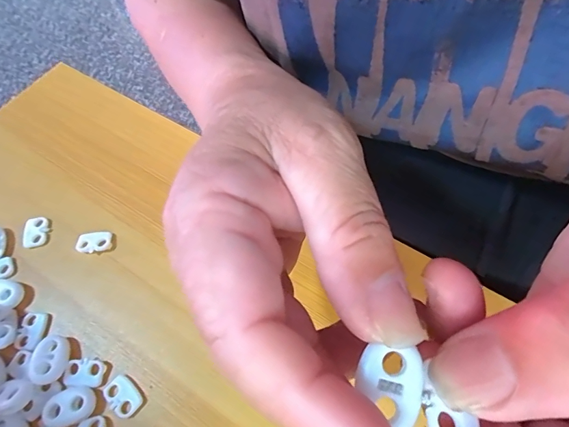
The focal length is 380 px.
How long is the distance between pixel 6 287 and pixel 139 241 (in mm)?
69

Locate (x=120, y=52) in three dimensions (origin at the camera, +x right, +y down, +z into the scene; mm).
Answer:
(-478, -472, 1138)

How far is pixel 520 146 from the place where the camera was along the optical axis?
138 mm

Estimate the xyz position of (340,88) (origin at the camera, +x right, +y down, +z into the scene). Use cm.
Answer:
(2.7, -5.9, 18.0)

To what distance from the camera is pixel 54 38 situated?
1192 mm

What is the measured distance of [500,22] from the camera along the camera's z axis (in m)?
0.134

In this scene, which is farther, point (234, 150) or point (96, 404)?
point (96, 404)

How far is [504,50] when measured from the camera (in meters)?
0.139

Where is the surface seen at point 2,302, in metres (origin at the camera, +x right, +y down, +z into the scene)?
(-0.144, 0.046, 0.202)

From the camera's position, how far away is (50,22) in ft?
4.040

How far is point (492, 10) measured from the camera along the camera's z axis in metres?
0.132

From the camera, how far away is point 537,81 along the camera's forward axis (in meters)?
0.134

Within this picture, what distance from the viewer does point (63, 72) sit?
28.9cm

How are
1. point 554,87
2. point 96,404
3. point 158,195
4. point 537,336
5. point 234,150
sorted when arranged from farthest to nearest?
point 158,195 > point 96,404 > point 554,87 > point 234,150 > point 537,336

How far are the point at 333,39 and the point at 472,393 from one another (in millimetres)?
138

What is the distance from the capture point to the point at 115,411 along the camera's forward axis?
17.6cm

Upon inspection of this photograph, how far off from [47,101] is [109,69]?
0.946 meters

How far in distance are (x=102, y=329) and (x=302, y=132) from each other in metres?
0.155

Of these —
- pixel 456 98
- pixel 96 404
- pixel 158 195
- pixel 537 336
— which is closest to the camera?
pixel 537 336

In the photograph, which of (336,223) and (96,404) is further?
(96,404)

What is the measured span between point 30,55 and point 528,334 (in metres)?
1.472

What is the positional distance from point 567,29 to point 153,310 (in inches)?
8.39

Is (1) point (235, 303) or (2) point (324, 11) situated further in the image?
(2) point (324, 11)
